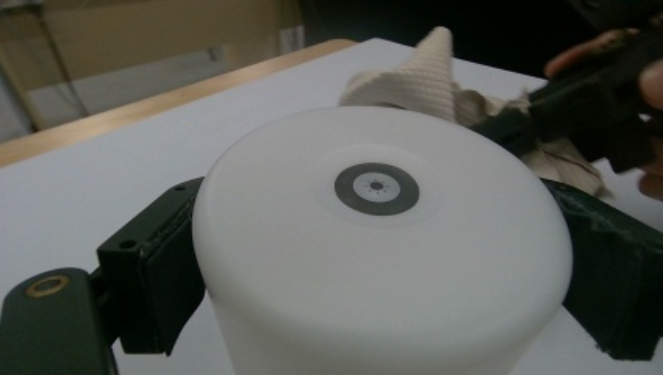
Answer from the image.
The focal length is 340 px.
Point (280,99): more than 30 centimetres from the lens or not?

Yes.

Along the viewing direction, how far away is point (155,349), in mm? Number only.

73

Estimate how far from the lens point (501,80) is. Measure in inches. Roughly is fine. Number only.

18

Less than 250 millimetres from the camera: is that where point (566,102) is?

Yes.

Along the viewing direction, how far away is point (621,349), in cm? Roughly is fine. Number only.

7

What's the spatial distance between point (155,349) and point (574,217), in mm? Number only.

98

